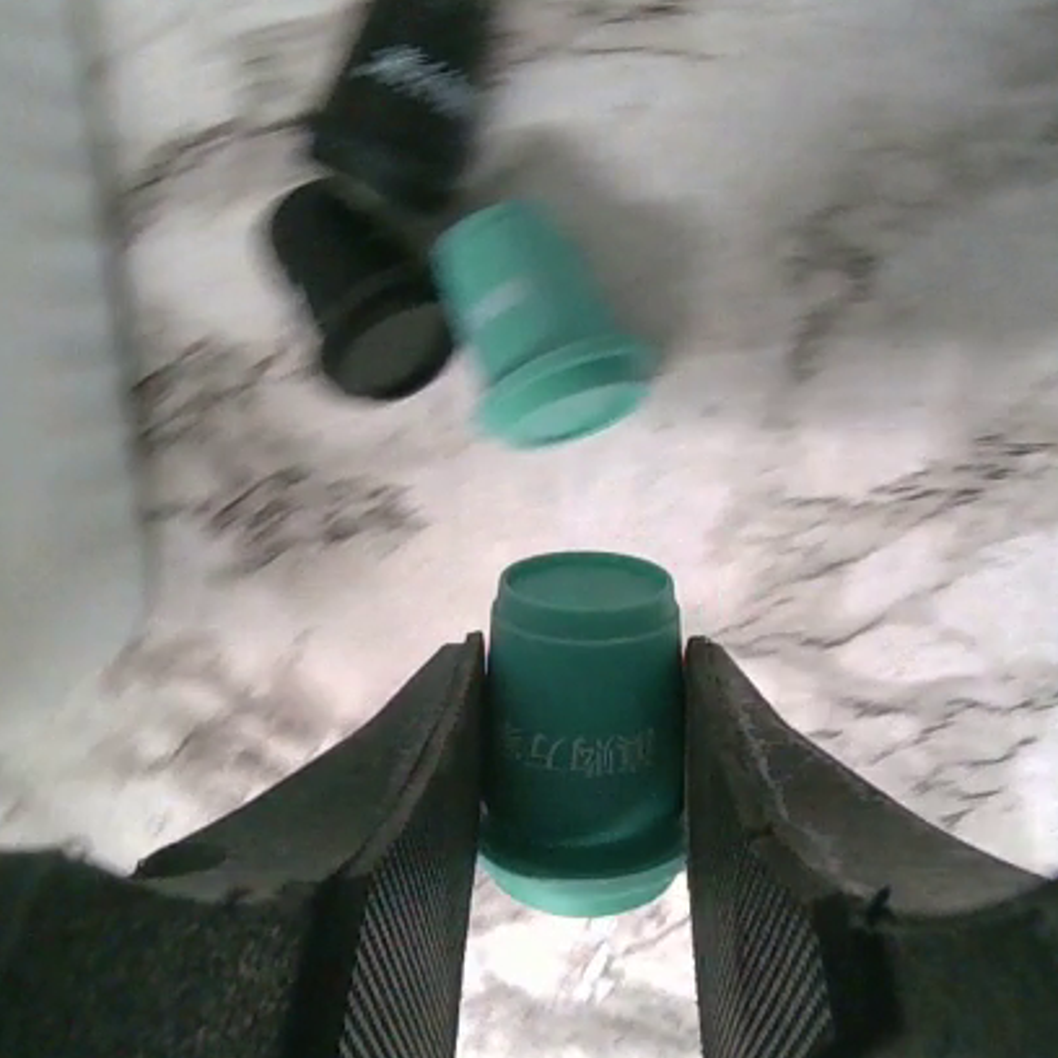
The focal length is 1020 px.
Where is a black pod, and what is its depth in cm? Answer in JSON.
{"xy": [395, 125], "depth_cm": 19.4}
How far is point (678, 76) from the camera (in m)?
0.199
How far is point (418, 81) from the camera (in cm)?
19.4
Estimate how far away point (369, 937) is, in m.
0.073
